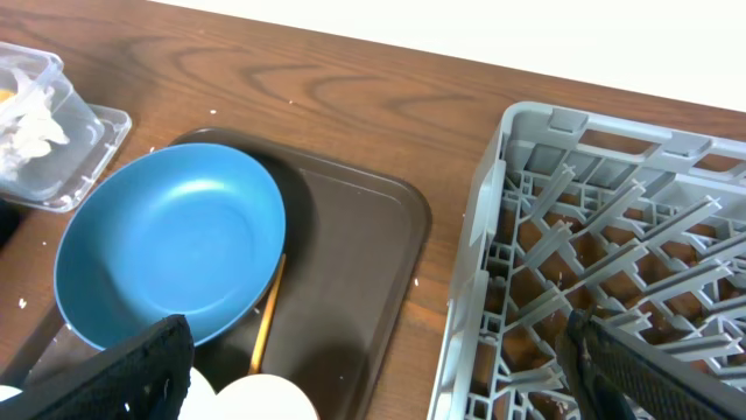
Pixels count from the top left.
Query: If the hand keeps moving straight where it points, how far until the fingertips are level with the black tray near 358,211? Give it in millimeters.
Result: 282 mm
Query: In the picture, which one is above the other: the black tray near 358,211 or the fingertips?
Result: The black tray near 358,211
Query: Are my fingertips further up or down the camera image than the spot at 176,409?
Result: Up
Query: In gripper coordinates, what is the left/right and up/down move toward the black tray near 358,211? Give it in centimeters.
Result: Left 1.3 cm, then down 9.4 cm
